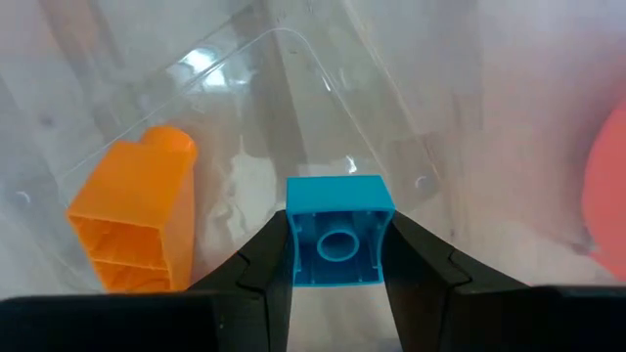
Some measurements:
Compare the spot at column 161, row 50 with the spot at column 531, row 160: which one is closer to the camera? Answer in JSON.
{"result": "spot at column 161, row 50"}
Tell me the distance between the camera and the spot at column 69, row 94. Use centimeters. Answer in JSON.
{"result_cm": 15.5}
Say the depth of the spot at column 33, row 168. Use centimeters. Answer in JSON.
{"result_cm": 16.5}
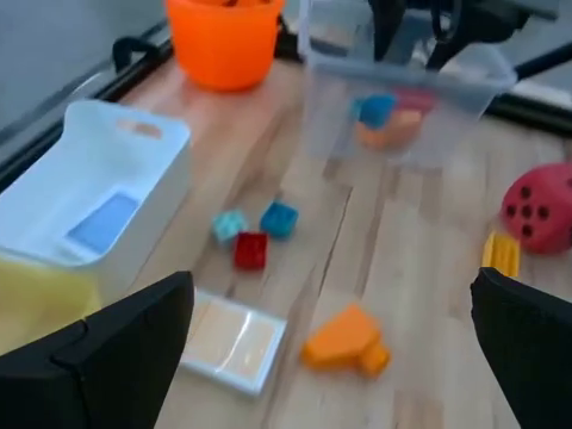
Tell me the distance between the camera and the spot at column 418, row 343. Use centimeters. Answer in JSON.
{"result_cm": 36.5}
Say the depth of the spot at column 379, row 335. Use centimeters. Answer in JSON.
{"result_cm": 33.7}
